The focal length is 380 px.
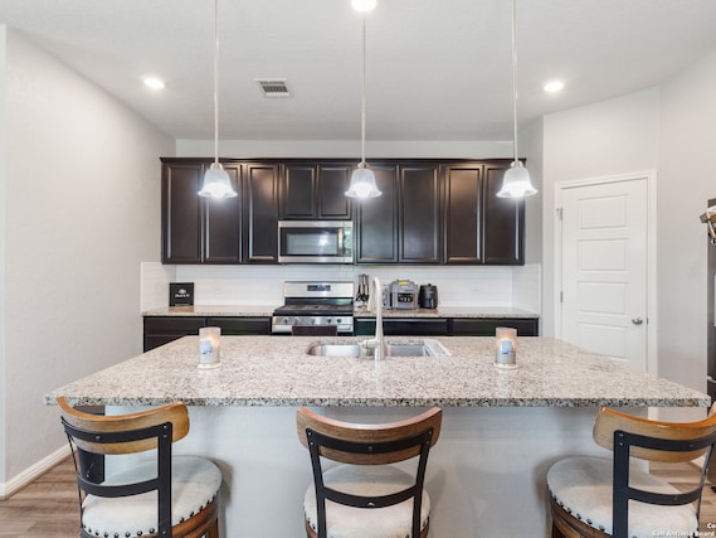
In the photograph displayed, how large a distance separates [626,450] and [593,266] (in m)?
2.40

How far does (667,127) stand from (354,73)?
234 cm

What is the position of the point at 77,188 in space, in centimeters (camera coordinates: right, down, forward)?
(-200, -57, 268)

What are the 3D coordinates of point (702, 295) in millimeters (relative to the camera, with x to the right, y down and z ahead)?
(2261, 173, 2487)

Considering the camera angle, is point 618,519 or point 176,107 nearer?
point 618,519

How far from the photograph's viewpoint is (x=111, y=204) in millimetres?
3050

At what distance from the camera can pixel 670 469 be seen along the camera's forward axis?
2446mm

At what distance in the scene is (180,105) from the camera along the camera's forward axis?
3.19 m

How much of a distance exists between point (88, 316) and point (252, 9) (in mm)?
2375

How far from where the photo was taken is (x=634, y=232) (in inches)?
116

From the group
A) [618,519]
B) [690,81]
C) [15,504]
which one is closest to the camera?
[618,519]

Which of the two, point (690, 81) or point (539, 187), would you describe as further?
point (539, 187)

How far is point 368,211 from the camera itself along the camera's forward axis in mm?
3729

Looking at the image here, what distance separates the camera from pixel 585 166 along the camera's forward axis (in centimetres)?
315

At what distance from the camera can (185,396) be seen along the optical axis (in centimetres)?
127

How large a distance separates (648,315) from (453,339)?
1.79 meters

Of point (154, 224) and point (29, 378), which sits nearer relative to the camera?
point (29, 378)

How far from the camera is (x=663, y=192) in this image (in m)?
2.81

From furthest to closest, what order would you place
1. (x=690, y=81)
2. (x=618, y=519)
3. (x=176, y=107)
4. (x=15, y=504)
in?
(x=176, y=107) > (x=690, y=81) > (x=15, y=504) > (x=618, y=519)

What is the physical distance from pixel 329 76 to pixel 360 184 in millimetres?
1269

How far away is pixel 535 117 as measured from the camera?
337 cm

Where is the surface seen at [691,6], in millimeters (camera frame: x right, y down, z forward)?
(1769, -1389, 2012)

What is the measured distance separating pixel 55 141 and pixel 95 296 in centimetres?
111
